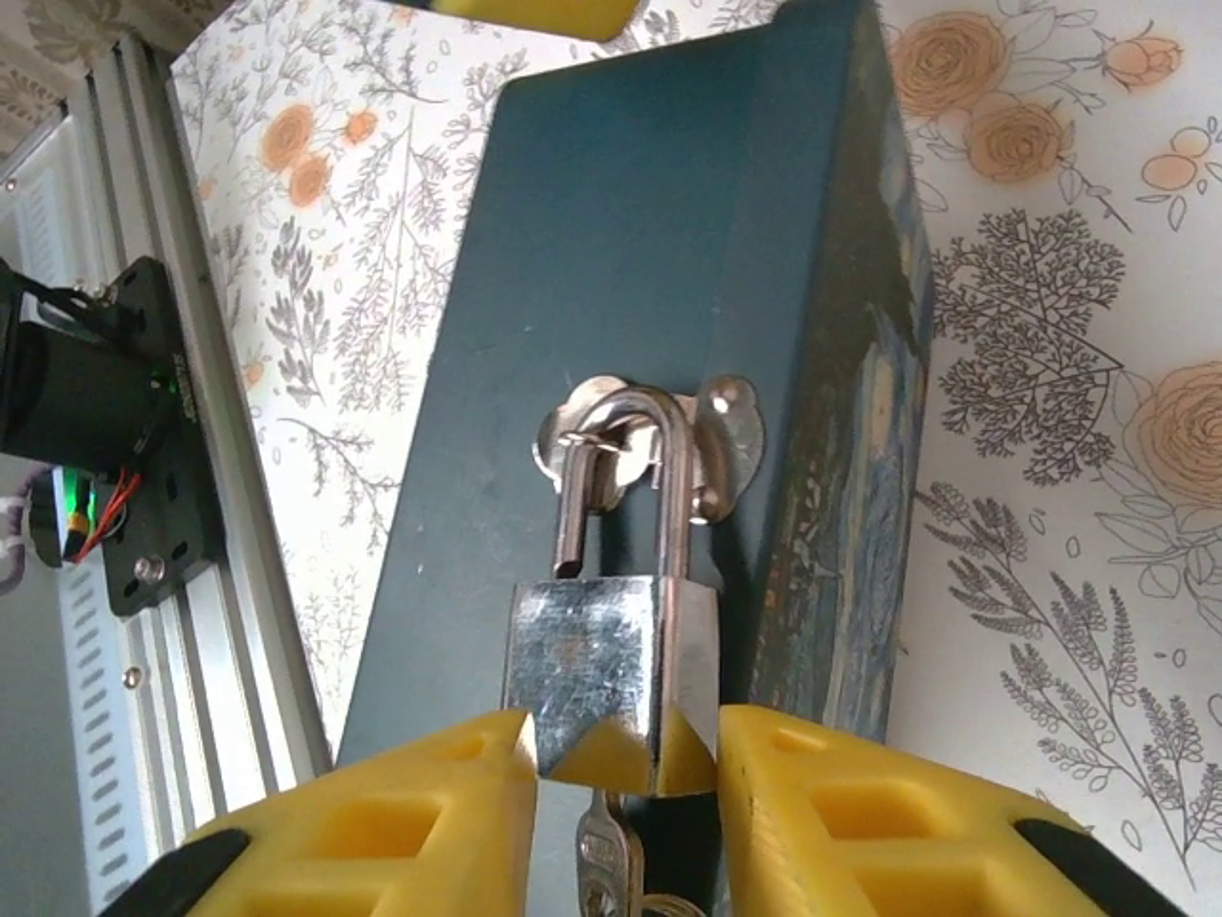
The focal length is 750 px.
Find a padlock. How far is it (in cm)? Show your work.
Pixel: (613, 654)
Edges: (606, 790), (624, 389)
Size in pixels = sqrt((624 - 606)^2 + (790 - 389)^2) = 401 px
True size: about 5.6 cm
Depth = focal length * true size / size in pixels = 750 * 5.6 / 401 = 10.5 cm
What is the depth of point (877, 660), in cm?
18.3
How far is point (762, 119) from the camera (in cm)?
12.4
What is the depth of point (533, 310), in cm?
13.7
